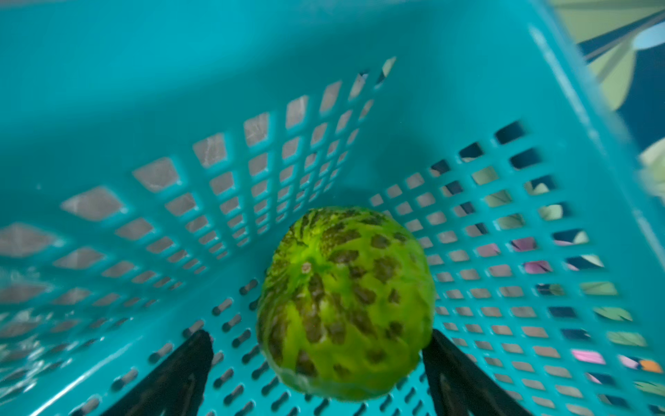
* **Vertical direction from the gripper axis to the bare custard apple in wrist view:** up
* **camera range to the bare custard apple:** 7 centimeters
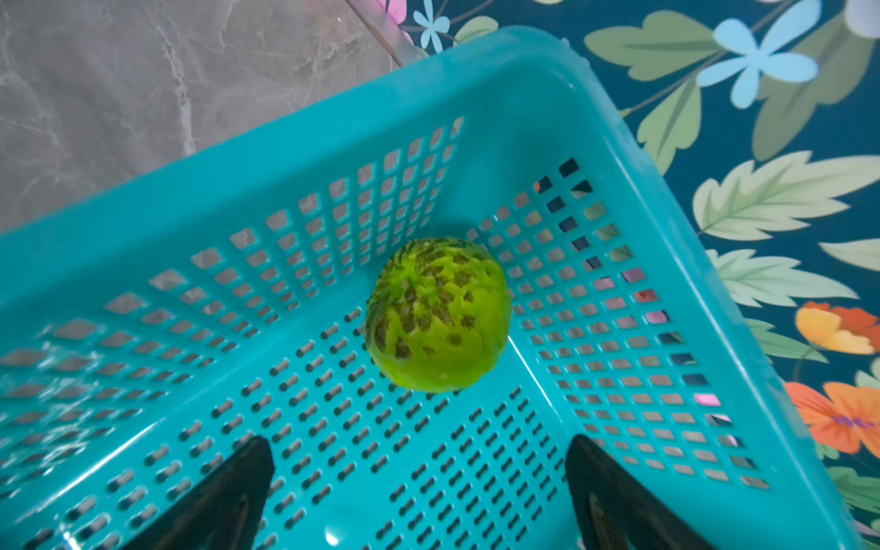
* **Vertical direction from the gripper axis to the bare custard apple in wrist view:** up
* **camera range to the bare custard apple:** 13 centimeters
